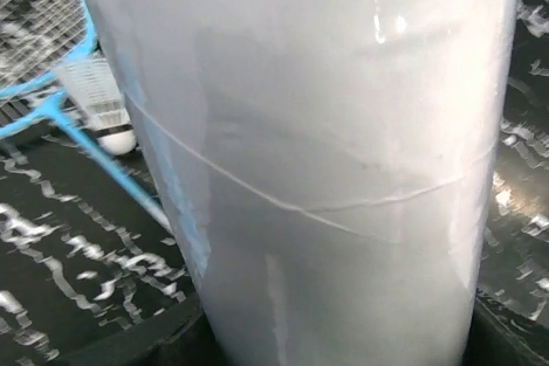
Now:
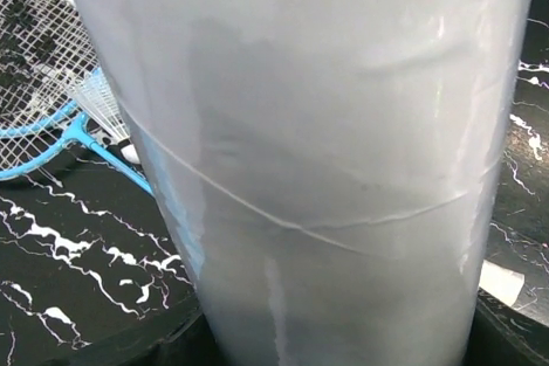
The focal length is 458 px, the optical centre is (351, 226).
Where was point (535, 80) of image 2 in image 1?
[509, 140]
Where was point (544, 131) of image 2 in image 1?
[512, 189]
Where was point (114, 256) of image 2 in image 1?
[75, 247]
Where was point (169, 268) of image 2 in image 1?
[135, 267]
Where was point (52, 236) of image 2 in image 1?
[3, 216]
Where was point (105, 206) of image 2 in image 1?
[75, 191]
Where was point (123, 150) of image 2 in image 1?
[101, 139]
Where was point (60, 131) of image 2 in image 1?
[28, 102]
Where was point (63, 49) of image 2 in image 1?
[43, 16]
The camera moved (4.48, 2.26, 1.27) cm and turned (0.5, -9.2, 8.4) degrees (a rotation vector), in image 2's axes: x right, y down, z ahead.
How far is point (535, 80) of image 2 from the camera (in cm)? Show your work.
Same point in image 1: (509, 140)
Lens distortion: small
Without the rotation = (509, 140) rotated by (-0.5, 9.2, -8.4) degrees = (581, 109)
Parallax in x = 581 - 535 = 46 px
Pixels from centre = 581 - 351 = 230 px
Depth = (focal length × move right - pixels from centre × move ahead) / parallax = (458 × 4.48 - 230 × 1.27) / 46 = (2051.84 - 292.1) / 46 = 1759.74 / 46 = 38.3 cm
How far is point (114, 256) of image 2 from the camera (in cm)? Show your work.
Same point in image 1: (75, 247)
Lens distortion: small
Without the rotation = (75, 247) rotated by (-0.5, 9.2, -8.4) degrees = (172, 281)
Parallax in x = 172 - 114 = 58 px
Pixels from centre = 172 - 351 = -179 px
Depth = (focal length × move right - pixels from centre × move ahead) / parallax = (458 × 4.48 - (-179) × 1.27) / 58 = (2051.84 - (-227.33)) / 58 = 2279.17 / 58 = 39.3 cm
